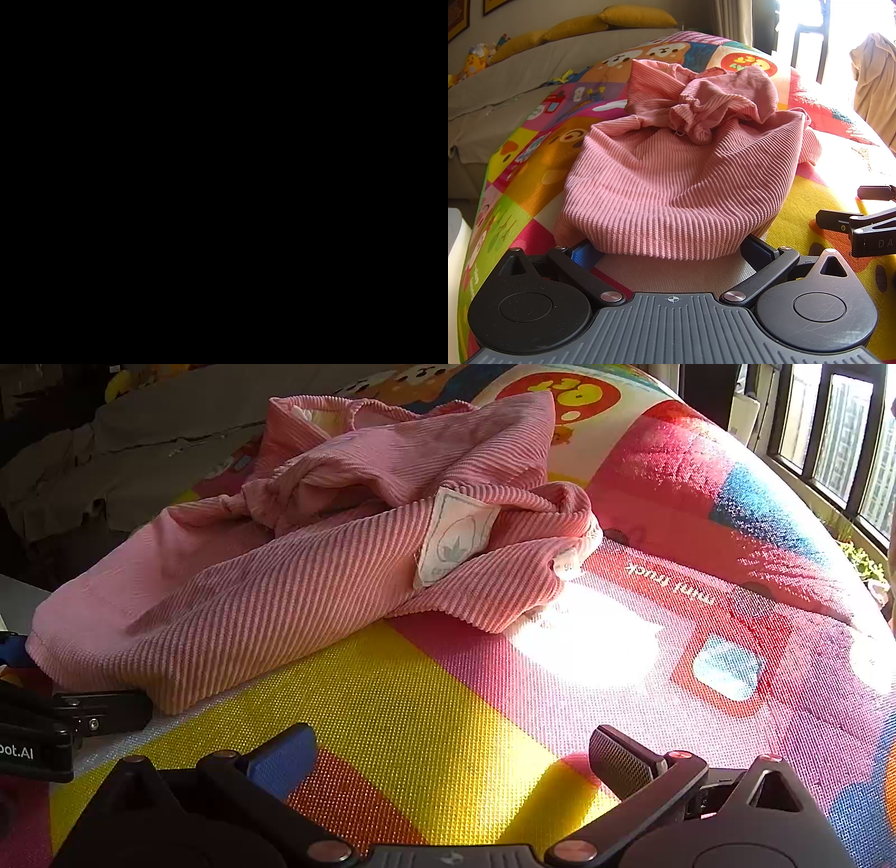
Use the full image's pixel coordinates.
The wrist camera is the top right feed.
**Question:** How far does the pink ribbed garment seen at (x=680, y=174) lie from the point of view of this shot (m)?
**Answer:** roughly 0.196 m

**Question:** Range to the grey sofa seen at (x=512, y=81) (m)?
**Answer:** roughly 0.942 m

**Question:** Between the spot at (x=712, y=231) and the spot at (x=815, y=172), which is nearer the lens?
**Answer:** the spot at (x=712, y=231)

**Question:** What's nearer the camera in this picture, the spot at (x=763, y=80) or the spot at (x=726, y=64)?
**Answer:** the spot at (x=763, y=80)

